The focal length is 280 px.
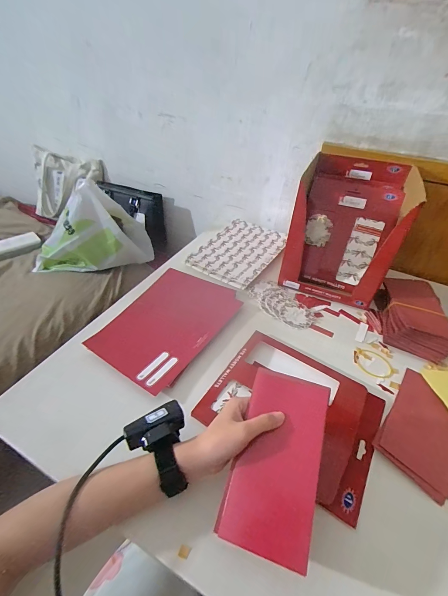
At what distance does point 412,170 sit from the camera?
0.58 meters

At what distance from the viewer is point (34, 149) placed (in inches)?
40.25

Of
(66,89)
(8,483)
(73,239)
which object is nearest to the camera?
(8,483)

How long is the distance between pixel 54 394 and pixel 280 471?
0.36m

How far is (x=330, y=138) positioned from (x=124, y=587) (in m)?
0.90

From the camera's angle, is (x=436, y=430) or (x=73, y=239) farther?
(x=73, y=239)

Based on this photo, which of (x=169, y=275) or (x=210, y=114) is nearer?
(x=169, y=275)

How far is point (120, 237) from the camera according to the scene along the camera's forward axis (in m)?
0.78

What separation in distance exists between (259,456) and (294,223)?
41.7 cm

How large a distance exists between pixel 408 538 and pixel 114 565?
14.99 inches

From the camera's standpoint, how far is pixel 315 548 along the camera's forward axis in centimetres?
30.4

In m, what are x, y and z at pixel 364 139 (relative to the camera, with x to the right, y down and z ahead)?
(0.320, -0.362, 0.642)

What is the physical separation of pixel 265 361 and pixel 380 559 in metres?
0.27

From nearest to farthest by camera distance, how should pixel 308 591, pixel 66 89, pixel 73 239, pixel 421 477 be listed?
pixel 308 591
pixel 421 477
pixel 73 239
pixel 66 89

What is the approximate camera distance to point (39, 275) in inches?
32.39

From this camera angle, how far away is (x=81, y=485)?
0.29m

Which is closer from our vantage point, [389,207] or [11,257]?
[389,207]

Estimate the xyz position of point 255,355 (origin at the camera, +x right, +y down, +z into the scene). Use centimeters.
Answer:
(5.5, 10.0, 48.8)

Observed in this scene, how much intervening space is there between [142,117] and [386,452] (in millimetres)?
1016

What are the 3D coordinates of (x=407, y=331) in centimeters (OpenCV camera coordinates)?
(33.0, 6.1, 50.6)

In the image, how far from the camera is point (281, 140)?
0.72 m

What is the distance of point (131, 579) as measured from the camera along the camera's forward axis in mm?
364

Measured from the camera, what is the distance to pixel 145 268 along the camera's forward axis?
88.3 centimetres
